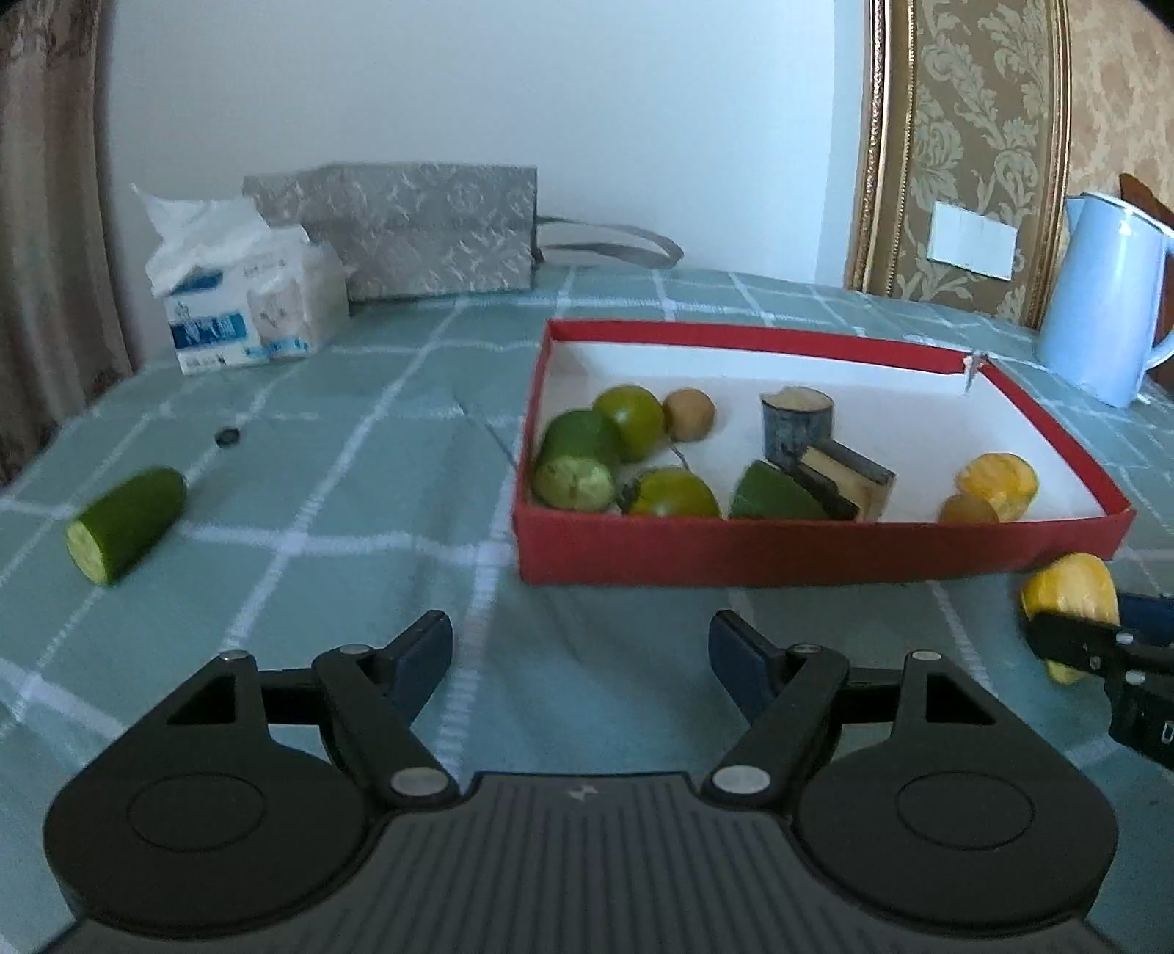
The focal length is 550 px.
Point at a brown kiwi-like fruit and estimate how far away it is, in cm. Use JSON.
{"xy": [688, 415], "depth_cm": 26.0}
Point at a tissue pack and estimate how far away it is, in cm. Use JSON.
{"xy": [243, 309], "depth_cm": 33.6}
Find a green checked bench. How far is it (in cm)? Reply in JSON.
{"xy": [353, 456], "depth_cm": 26.0}
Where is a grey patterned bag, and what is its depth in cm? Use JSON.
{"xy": [412, 228], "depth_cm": 44.6}
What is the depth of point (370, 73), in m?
0.585
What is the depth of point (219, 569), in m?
0.191
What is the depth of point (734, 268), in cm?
75.8
